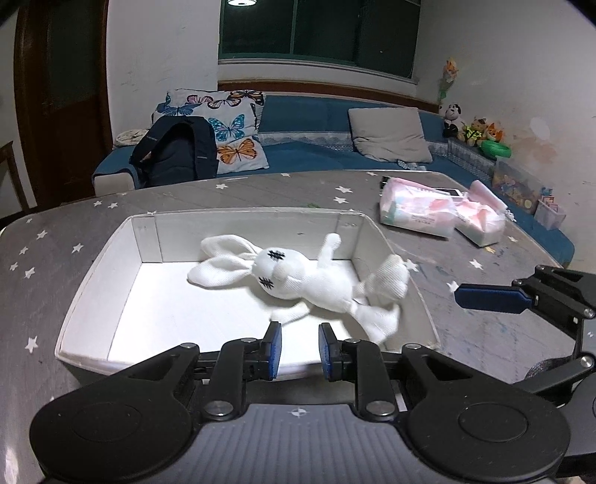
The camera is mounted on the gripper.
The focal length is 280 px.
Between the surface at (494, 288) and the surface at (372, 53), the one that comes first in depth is the surface at (494, 288).
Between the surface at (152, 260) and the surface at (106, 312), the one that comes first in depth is the surface at (106, 312).
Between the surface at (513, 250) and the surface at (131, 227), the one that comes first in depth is the surface at (131, 227).
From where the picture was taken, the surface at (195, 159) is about 44.0 inches away.
